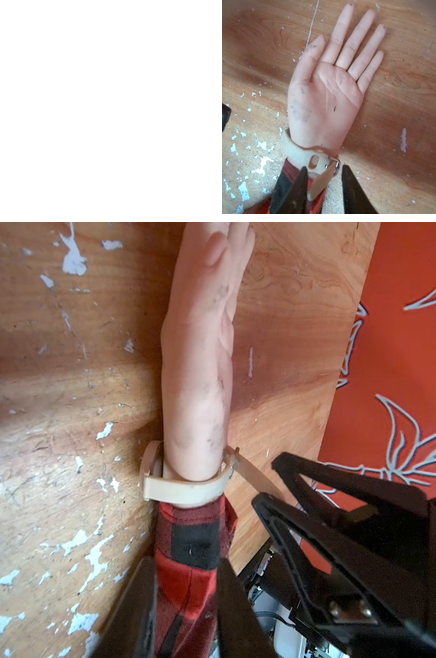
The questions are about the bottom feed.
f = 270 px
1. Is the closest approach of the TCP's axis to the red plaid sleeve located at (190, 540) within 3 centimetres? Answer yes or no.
No
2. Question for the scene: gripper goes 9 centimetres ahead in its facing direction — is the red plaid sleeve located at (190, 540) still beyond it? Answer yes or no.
No
